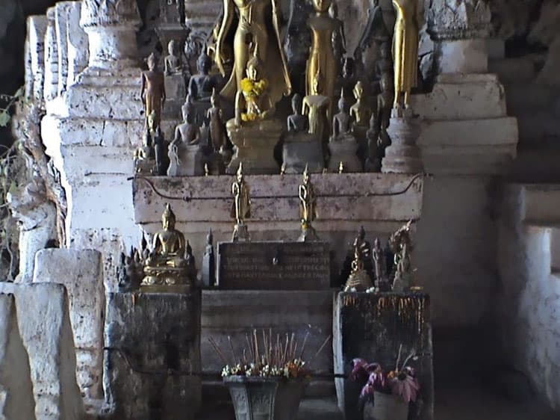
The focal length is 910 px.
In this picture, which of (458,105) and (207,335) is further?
(458,105)

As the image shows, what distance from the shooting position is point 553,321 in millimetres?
5055

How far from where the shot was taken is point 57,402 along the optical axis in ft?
12.4

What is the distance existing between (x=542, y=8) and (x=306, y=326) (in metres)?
3.37

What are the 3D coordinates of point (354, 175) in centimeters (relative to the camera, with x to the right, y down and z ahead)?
(44, -20, 532)

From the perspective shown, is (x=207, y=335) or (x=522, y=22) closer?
(x=207, y=335)

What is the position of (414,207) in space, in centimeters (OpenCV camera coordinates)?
(79, -2, 532)

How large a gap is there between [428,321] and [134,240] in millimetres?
2593

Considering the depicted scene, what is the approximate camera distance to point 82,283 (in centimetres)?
476

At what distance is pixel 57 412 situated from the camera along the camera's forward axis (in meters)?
3.78

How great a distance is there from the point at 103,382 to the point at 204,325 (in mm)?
649

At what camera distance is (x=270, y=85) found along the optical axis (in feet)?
19.3

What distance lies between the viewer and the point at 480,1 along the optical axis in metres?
5.97

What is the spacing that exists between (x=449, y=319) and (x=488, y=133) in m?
1.26

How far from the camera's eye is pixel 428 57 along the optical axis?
633cm

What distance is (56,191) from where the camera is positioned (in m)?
7.73

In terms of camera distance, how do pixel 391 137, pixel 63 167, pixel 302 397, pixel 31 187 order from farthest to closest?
1. pixel 31 187
2. pixel 63 167
3. pixel 391 137
4. pixel 302 397

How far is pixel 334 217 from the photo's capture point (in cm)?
535

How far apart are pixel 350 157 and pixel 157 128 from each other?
4.00ft

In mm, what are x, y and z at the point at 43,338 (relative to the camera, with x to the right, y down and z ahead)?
(-1000, 542, 3830)

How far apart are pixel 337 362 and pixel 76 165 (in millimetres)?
2707

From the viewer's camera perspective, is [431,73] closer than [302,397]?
No

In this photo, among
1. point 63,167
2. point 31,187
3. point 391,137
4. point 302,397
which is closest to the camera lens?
point 302,397
